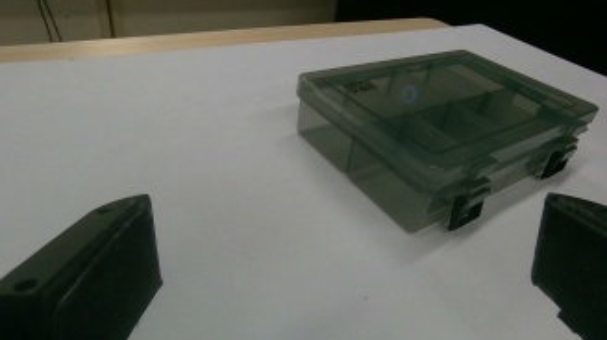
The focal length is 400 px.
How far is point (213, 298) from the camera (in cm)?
18.8
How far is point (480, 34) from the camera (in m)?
0.611
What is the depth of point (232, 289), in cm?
19.4
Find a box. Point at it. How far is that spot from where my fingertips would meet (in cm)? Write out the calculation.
Where the fingertips would meet: at (337, 209), depth ~ 11.4 cm
Box: at (385, 128), depth ~ 24.7 cm
Forward = object depth - fingertip depth = 24.7 - 11.4 = 13.3 cm
Right of the fingertips ~ 4.1 cm
Down from the fingertips ~ -4.1 cm
Distance = sqrt(forward**2 + right**2 + down**2) = sqrt(13.3**2 + 4.1**2 + (-4.1)**2) = 14.5 cm
